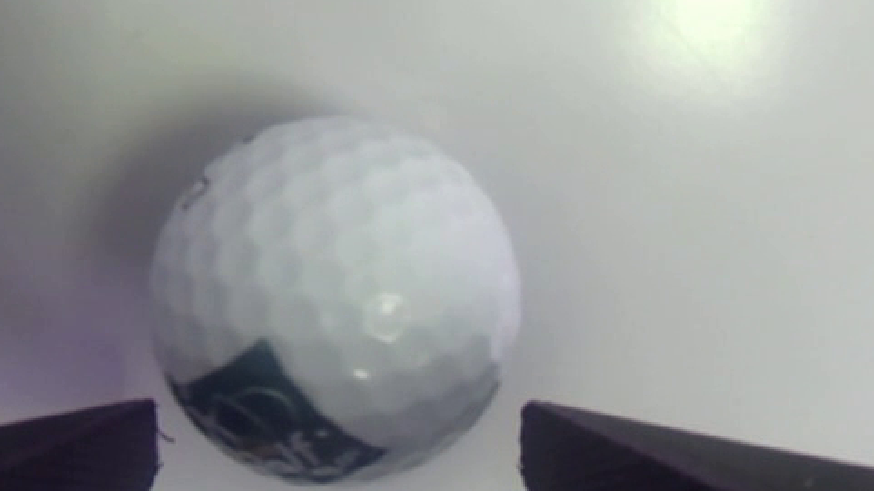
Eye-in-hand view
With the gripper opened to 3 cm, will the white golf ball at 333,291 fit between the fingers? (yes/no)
no

